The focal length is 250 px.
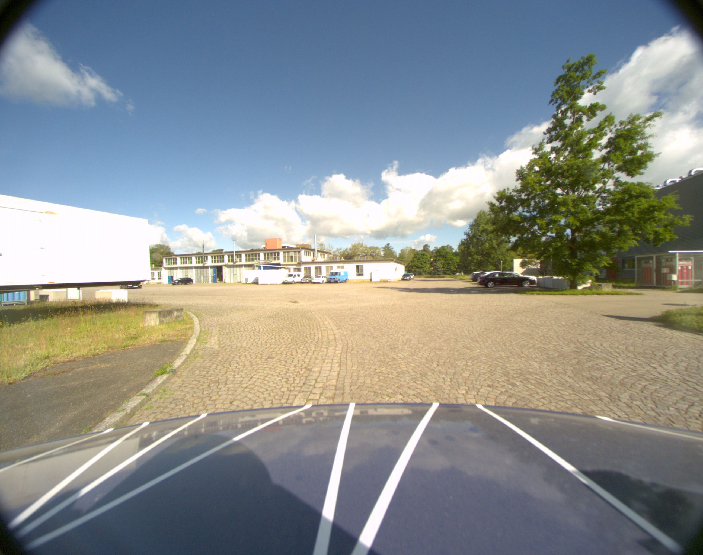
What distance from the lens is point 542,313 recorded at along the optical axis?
8.85 m

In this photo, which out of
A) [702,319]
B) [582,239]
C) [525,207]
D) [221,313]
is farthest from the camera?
[525,207]

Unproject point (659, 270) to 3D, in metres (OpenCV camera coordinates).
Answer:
(19.13, -0.63, 15.39)

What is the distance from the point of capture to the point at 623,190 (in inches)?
458

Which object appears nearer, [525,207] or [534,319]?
[534,319]

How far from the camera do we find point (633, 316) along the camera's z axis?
7.83 m

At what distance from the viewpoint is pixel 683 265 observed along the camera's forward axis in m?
14.6

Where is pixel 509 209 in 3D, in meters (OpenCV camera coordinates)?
(10.32, -4.65, 16.30)

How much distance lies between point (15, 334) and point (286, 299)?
12534 millimetres

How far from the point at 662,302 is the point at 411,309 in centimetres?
1051

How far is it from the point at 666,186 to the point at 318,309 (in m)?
32.8

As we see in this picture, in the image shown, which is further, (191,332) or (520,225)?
(520,225)

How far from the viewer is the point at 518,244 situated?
52.5 feet

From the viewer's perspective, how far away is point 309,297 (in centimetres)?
1805

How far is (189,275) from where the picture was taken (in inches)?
2424

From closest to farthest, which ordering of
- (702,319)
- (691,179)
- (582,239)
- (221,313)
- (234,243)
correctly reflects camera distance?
(702,319)
(221,313)
(582,239)
(691,179)
(234,243)

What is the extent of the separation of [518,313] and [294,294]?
16283mm

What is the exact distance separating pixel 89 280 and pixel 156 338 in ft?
15.1

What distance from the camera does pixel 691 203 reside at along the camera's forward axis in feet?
65.7

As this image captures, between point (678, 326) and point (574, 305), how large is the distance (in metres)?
4.82

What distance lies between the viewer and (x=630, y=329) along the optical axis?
6106 mm

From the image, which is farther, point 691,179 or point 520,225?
point 691,179

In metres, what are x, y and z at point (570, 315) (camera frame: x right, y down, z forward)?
(7.38, 1.19, 8.38)
